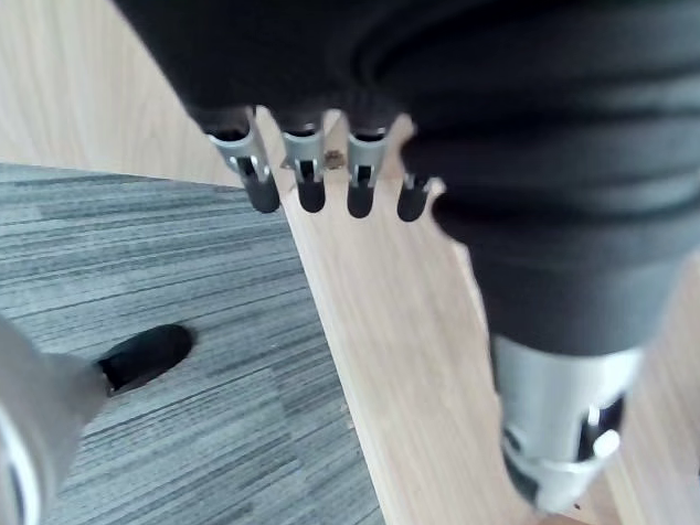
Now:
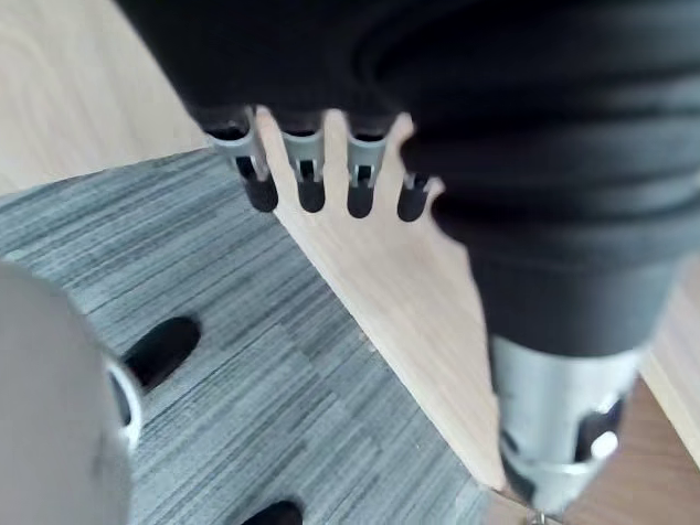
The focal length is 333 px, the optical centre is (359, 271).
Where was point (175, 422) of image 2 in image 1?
[132, 437]
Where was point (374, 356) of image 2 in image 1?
[350, 434]
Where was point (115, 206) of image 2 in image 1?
[166, 212]
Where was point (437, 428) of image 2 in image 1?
out of view
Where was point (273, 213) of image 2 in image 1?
[301, 262]
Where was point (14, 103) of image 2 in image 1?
[139, 106]
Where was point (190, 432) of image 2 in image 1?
[143, 453]
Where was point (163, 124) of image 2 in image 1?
hidden
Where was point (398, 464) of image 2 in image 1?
out of view
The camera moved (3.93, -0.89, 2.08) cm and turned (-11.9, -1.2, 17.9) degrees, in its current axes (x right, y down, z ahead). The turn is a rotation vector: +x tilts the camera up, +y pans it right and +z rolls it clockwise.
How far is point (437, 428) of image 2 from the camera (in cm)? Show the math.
Match in image 1: out of view, so can't triangulate
Depth by eye ≈ 66.3 cm
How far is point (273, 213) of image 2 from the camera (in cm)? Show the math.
Match in image 1: (301, 262)
Lens distortion: small
Without the rotation = (301, 262) rotated by (11.9, 1.2, -17.9) degrees = (296, 210)
Disparity in x = 296 − 273 = 23 px
Pixels from centre = 296 − 359 = -63 px
Depth = (focal length × move right − pixels from centre × move ahead) / disparity = (333 × 3.93 − (-63) × 2.08) / 23 = (1308.69 − (-131.04)) / 23 = 1439.73 / 23 = 62.6 cm
